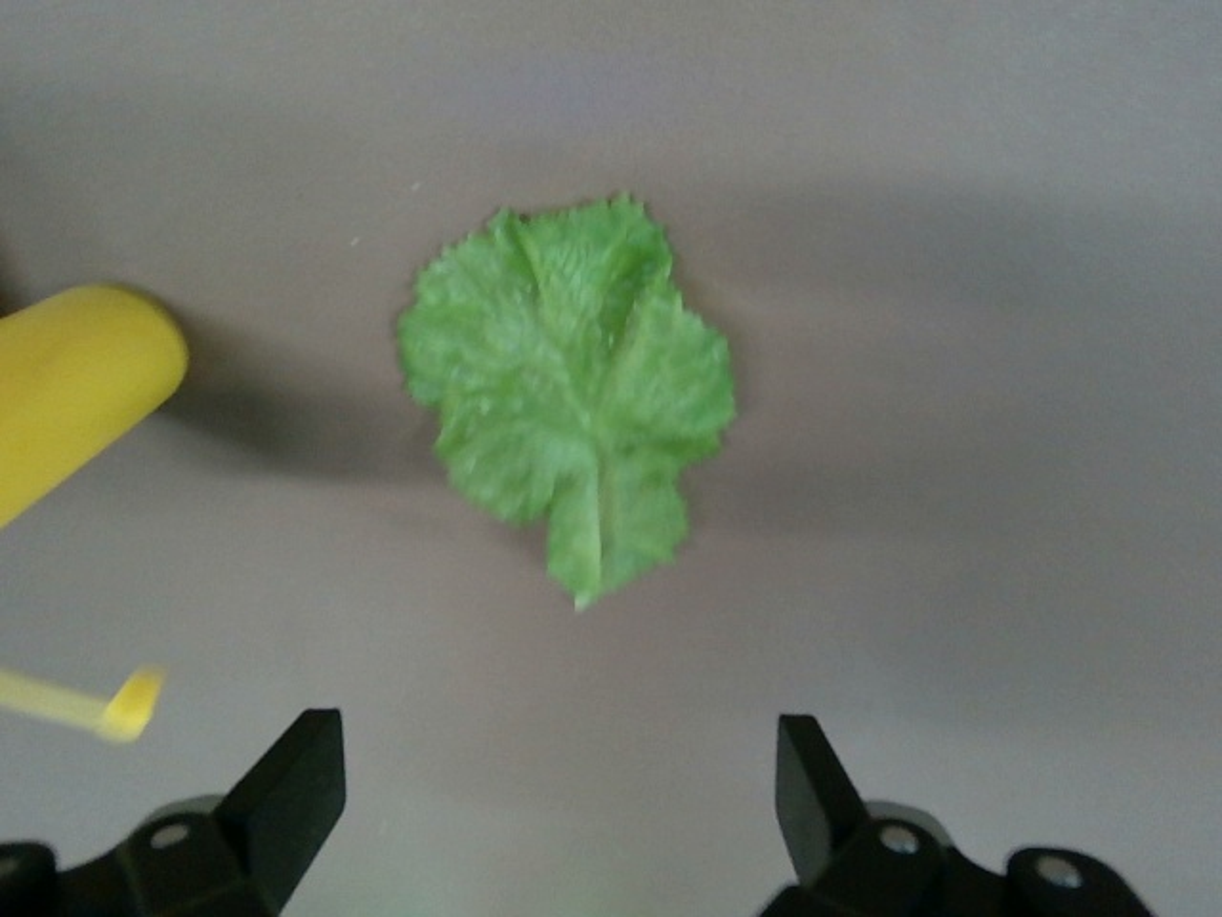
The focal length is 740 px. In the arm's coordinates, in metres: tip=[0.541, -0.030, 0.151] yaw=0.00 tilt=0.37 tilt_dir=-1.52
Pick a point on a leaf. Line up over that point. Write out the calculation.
Leaf: at (564, 411)
Going straight down, the gripper lands at: (576, 464)
Offset right in the image ≈ -0.004 m
Offset up in the image ≈ 0.020 m
Image right, in the arm's axes = (cos(yaw), sin(yaw)) = (cos(0.00), sin(0.00)) = (1.000, 0.000)
Image up, in the arm's axes = (-sin(yaw), cos(yaw)) = (0.000, 1.000)
Move = offset right × image right + offset up × image up = -0.004 × (1.000, 0.000) + 0.020 × (0.000, 1.000) = (-0.004, 0.020) m
Goal = tip + move = (0.541, -0.030) + (-0.004, 0.020) = (0.537, -0.010) m
Length of the move = √((-0.004)² + 0.020²) = 0.02040 m
Lined up to begin with (within 0.02 m)? 0.02040 ≥ 0.02, so no
